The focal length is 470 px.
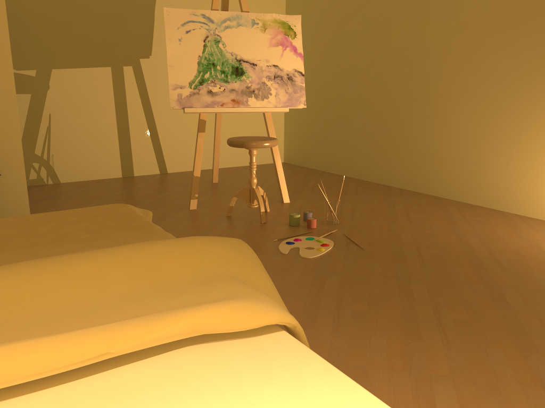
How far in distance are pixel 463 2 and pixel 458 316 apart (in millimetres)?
2720

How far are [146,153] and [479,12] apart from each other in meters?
3.28

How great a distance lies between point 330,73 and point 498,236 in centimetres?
267

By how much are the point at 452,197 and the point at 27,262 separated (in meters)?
3.49

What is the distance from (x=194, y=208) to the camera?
352 centimetres

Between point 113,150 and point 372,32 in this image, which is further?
point 113,150

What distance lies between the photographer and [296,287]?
214cm

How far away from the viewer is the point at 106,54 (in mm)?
4468

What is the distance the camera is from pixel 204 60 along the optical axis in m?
3.45

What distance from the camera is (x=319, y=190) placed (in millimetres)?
4201

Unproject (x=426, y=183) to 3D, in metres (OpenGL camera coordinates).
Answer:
(1.33, 0.18, -4.09)

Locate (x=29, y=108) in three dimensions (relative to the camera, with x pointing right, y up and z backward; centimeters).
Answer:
(-217, 85, -421)

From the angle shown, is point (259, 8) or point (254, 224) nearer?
point (254, 224)

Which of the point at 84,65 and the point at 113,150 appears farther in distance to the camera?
the point at 113,150

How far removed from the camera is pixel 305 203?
12.2ft

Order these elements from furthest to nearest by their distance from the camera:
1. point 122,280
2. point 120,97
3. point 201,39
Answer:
point 120,97
point 201,39
point 122,280

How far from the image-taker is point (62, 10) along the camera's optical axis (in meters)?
4.20

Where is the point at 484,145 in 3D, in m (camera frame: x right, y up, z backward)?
(1.61, 0.44, -3.60)

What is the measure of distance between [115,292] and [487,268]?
1971 mm

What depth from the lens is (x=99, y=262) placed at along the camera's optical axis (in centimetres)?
109

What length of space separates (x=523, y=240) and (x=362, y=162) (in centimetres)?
208

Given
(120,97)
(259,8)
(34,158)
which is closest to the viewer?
(34,158)

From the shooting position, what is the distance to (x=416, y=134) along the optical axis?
4.11m
